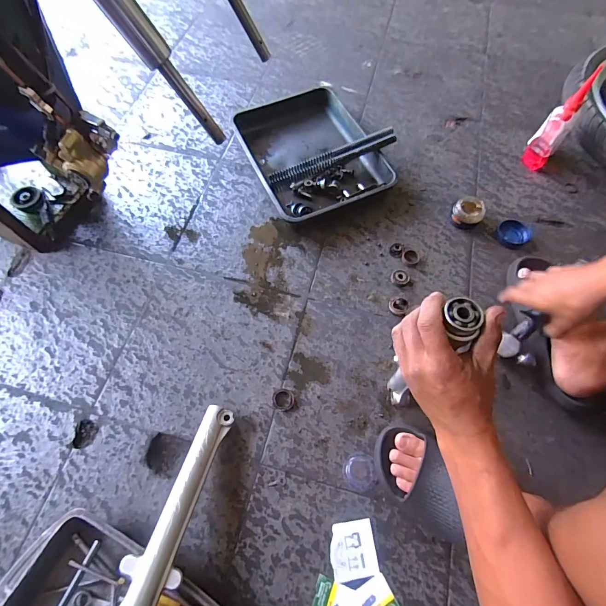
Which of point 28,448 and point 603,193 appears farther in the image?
point 603,193

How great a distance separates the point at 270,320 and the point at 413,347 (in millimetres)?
340

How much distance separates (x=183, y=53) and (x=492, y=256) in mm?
1011

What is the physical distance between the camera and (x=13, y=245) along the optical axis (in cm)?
69.6

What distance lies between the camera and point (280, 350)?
1.992ft

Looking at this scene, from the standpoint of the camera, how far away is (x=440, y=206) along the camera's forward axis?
29.06 inches

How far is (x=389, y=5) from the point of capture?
106.8 centimetres

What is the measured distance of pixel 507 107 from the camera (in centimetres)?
86.9

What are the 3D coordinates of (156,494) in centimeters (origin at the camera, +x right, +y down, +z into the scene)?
(-22.3, 29.2, 51.4)

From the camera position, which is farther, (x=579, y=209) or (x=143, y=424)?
(x=579, y=209)

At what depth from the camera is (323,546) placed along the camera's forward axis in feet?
1.585

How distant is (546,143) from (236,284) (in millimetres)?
753

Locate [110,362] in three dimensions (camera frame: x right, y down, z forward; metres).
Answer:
(-0.344, 0.106, 0.601)

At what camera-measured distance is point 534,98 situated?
0.875m

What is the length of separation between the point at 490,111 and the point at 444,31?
0.350m

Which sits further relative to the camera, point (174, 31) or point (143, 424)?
point (174, 31)

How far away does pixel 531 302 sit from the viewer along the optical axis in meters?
0.500

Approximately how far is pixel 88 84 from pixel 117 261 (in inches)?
23.20

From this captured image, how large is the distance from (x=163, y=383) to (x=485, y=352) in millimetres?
501

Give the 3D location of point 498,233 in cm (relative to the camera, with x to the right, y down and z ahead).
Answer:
(41.0, -14.6, 70.7)

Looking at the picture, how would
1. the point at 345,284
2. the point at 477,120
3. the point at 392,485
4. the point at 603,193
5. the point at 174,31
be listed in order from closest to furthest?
the point at 392,485 → the point at 345,284 → the point at 603,193 → the point at 477,120 → the point at 174,31

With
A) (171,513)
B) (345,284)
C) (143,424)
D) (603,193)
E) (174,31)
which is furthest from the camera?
(174,31)

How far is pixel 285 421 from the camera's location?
21.86 inches
